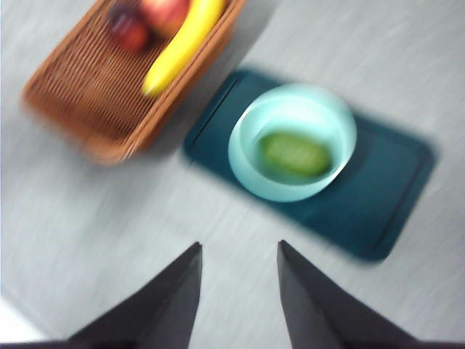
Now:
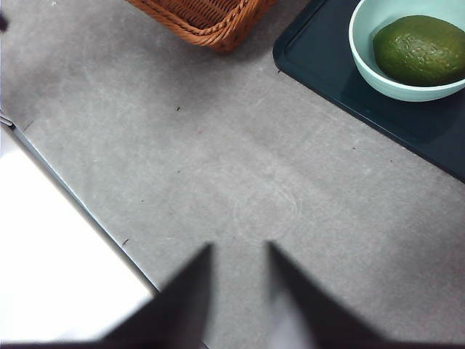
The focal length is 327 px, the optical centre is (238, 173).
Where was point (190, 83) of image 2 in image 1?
[110, 184]
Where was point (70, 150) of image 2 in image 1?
out of view
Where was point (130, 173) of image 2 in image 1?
[59, 278]
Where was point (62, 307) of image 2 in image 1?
out of view
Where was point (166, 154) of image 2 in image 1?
[92, 256]
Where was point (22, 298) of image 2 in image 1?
out of view
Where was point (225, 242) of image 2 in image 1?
hidden
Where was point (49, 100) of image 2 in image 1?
out of view
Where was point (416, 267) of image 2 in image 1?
hidden
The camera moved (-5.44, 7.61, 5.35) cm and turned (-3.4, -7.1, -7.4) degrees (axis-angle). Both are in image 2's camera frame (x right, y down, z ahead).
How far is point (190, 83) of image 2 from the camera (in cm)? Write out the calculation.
Same point in image 1: (110, 184)
Lens distortion: small
Corrected for the turn = (110, 184) rotated by (3.4, 7.1, 7.4) degrees = (155, 151)
Disparity in y = 151 − 83 = 68 px
Pixels from centre = 151 − 173 = -22 px
Depth = (focal length × move down − pixels from centre × move ahead) ÷ disparity = (327 × 7.61 − (-22) × 5.35) ÷ 68 = (2488.47 − (-117.7)) ÷ 68 = 2606.17 ÷ 68 = 38.3 cm
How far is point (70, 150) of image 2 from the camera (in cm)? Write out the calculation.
Same point in image 1: out of view, so can't triangulate
Estimated depth ≈ 40.0 cm
